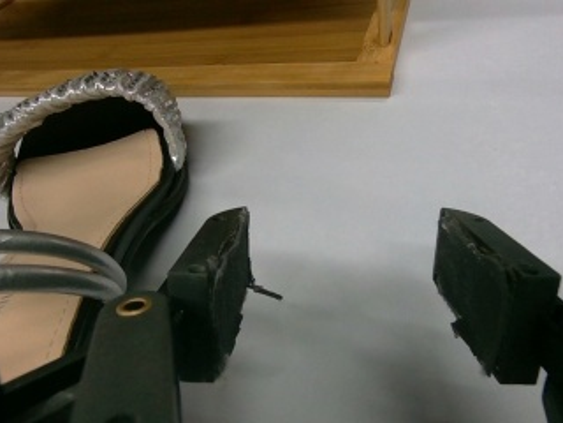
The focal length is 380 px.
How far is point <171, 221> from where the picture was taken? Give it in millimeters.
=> Approx. 176 mm
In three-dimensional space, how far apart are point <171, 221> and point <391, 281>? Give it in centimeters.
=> Approx. 10.0 cm
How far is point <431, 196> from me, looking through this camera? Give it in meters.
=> Approx. 0.150 m
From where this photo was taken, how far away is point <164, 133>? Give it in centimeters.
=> Approx. 19.1 cm
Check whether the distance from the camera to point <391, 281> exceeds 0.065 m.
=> Yep
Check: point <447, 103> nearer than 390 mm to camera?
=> Yep
